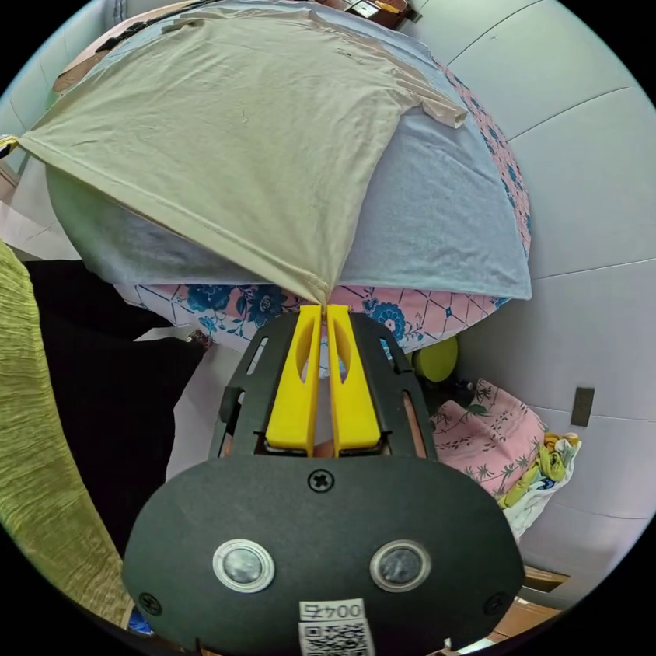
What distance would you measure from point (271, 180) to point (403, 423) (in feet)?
0.873

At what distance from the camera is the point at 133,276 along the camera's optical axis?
0.166 meters

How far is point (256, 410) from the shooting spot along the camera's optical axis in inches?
2.68

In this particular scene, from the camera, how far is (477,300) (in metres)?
0.354

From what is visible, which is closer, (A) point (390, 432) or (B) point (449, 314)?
(A) point (390, 432)

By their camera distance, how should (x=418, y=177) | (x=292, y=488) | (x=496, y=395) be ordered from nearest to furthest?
1. (x=292, y=488)
2. (x=418, y=177)
3. (x=496, y=395)

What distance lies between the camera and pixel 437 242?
313 millimetres

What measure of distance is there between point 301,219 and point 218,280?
0.114 m

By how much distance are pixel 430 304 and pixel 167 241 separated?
354mm

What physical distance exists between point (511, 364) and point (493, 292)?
0.910 m

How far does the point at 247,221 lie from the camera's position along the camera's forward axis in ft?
0.674

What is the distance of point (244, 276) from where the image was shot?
0.691 ft

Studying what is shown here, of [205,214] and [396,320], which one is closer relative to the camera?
[205,214]

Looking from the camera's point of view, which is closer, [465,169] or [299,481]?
[299,481]

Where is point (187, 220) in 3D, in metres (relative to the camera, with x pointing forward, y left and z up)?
(0.178, 0.145, 0.109)

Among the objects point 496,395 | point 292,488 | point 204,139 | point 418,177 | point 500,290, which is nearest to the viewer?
point 292,488

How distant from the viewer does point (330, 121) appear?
23.7cm

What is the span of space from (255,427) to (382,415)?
0.135ft

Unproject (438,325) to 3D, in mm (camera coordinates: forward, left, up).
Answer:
(313, -172, 3)

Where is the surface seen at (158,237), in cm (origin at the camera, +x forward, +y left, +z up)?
(17.7, 18.2, 9.5)

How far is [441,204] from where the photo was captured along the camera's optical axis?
0.322 meters

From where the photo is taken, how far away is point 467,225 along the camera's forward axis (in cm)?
34.7

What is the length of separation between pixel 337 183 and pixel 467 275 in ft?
0.896
